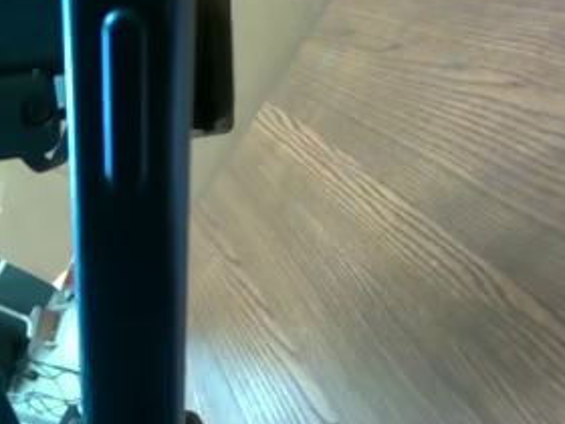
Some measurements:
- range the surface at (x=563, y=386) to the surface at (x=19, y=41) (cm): 36.1
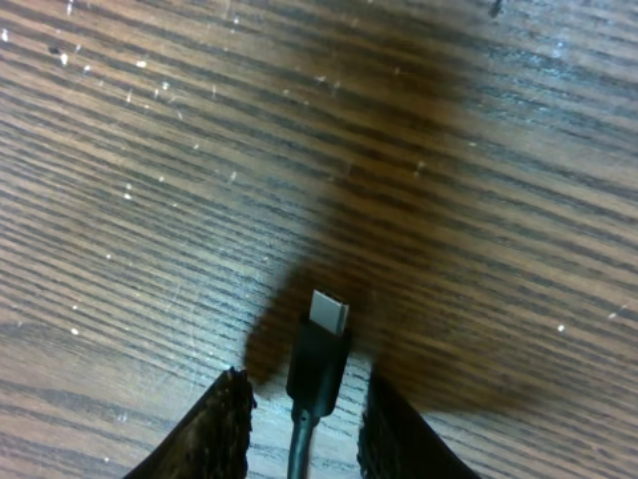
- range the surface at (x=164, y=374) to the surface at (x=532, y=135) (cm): 9.7
